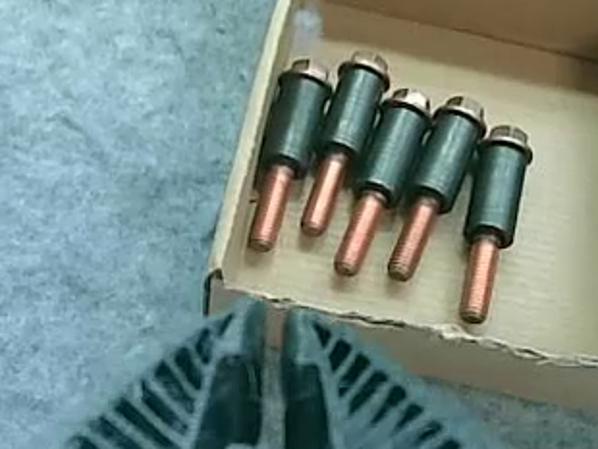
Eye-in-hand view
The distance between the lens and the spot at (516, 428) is 29.0 cm.
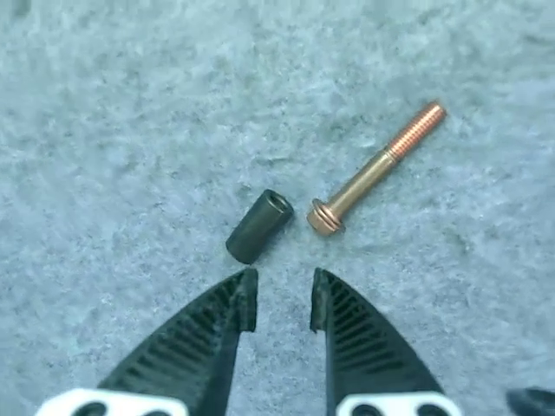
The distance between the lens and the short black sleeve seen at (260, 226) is 18.2 cm.
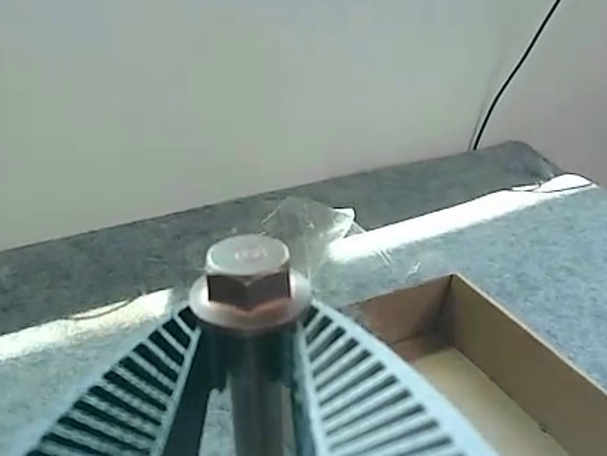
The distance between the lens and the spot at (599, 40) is 77.8 cm.
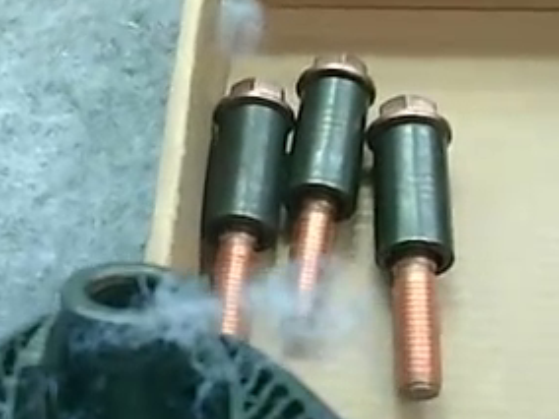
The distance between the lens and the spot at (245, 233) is 20.8 cm.
